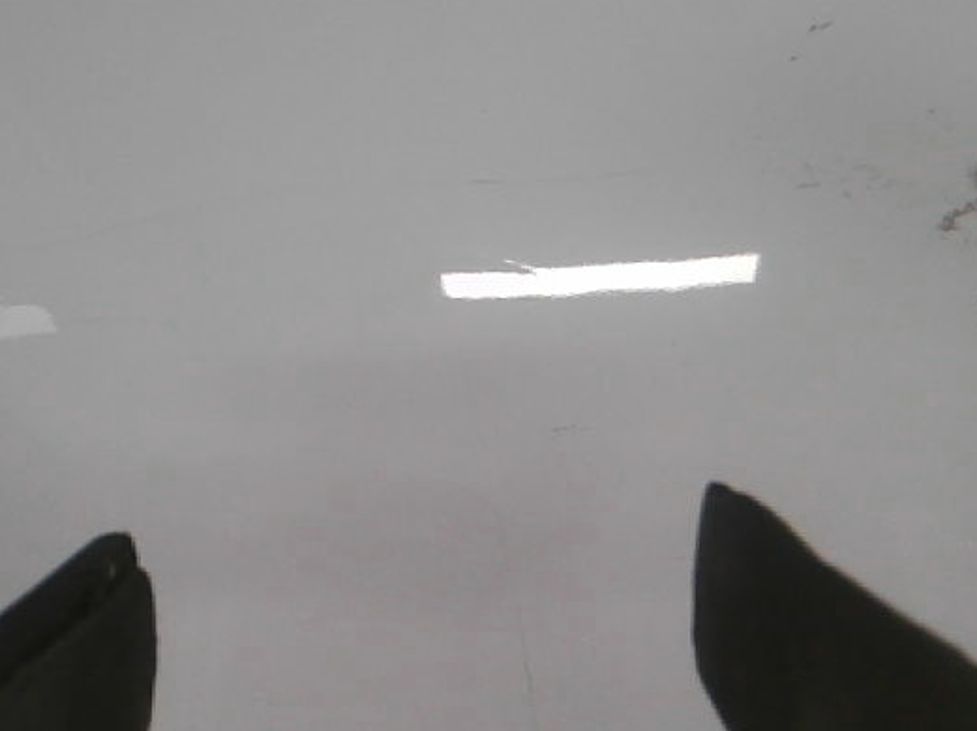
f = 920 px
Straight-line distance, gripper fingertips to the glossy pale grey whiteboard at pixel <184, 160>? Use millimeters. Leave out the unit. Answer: 301
